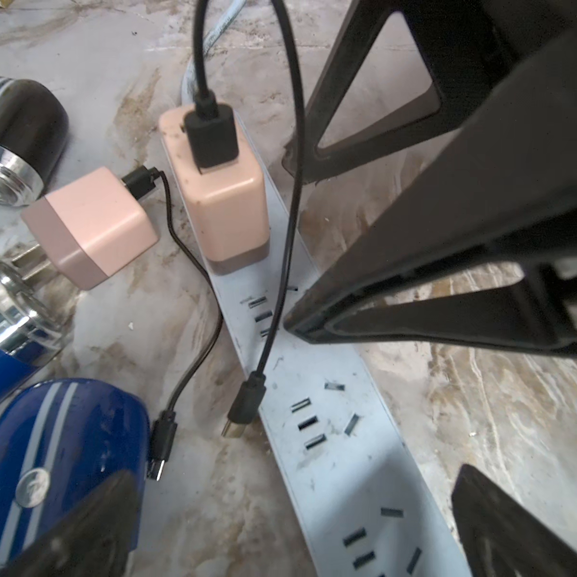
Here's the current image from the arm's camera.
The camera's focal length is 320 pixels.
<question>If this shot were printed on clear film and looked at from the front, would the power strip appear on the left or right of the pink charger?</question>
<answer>right</answer>
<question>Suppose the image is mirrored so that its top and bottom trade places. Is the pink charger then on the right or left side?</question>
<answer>left</answer>
